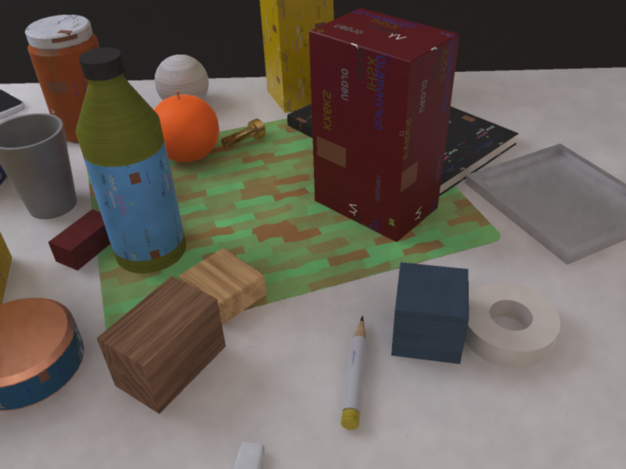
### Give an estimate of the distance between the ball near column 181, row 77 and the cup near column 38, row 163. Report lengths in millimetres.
Approx. 231mm.

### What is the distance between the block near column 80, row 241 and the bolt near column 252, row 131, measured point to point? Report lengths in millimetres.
Approx. 245mm.

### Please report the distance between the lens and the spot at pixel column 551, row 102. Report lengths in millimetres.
Approx. 764mm.

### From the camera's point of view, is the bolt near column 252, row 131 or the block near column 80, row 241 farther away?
The bolt.

